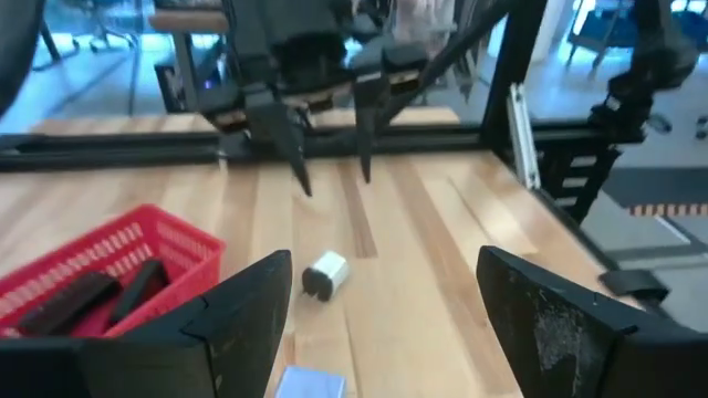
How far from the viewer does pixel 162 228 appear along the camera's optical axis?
33.8cm

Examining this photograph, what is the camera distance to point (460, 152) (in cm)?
57.3

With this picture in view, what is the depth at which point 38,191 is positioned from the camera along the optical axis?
44.9 centimetres

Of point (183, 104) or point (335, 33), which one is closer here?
point (335, 33)

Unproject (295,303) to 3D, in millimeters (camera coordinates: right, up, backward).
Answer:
(-54, -91, -322)

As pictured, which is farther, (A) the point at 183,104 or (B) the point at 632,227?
(A) the point at 183,104

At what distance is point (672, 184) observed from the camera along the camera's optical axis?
210.6cm

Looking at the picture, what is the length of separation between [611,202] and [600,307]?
90.14 inches

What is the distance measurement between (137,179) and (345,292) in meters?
0.338

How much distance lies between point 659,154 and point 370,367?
2.990 metres

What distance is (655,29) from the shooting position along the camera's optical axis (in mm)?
533

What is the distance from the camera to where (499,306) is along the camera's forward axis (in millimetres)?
93

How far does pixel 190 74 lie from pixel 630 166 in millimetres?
2628

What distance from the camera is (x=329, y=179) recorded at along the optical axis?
19.40 inches

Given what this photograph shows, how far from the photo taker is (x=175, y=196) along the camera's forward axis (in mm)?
450

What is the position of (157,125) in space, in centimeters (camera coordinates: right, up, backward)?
(-34.1, 13.2, -61.1)

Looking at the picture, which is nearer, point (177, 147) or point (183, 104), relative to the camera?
point (177, 147)
